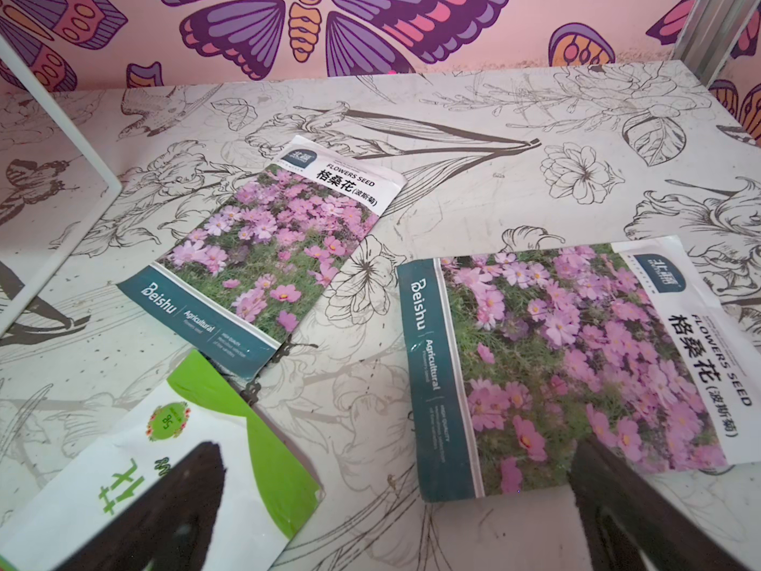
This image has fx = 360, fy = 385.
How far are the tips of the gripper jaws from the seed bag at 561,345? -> About 12.5 cm straight-line.
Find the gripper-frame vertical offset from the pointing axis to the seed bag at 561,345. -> Move 3.4 cm down.
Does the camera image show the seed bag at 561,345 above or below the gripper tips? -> The seed bag at 561,345 appears above the gripper tips in the camera image.
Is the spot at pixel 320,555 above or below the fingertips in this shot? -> In the shot, the spot at pixel 320,555 is below the fingertips.
